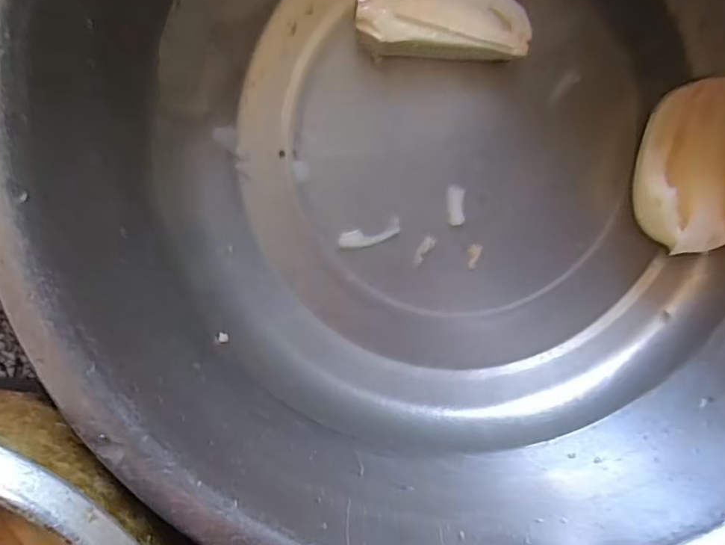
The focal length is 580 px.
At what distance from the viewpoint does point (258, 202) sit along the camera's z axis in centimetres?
33.0

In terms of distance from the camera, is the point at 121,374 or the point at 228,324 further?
the point at 228,324

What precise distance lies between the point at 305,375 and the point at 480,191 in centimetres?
14.8

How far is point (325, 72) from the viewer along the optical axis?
32.4 cm

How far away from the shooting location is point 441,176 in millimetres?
338

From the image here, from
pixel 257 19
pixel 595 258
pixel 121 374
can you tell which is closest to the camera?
pixel 121 374

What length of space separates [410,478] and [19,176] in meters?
0.24

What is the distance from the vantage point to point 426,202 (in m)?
0.34

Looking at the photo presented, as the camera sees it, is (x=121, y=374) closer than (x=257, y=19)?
Yes

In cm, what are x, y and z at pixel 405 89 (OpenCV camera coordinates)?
(2.3, -10.1, 32.7)

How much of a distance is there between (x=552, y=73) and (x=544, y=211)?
0.248 ft

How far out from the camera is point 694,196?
0.32 meters

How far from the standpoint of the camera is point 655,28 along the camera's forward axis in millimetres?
334

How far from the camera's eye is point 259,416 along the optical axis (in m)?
0.30

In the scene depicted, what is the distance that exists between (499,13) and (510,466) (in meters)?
0.25

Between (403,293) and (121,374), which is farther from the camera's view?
(403,293)

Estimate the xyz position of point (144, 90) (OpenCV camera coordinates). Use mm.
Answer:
(-109, -90, 283)

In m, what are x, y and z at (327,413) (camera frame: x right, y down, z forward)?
(-0.021, 0.083, 0.334)

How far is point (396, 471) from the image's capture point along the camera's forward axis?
32.4 centimetres

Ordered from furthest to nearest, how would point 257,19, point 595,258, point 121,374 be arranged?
1. point 595,258
2. point 257,19
3. point 121,374

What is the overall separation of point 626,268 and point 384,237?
5.78 inches

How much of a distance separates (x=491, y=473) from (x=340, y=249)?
0.16 metres

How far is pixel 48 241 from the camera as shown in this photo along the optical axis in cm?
22.5
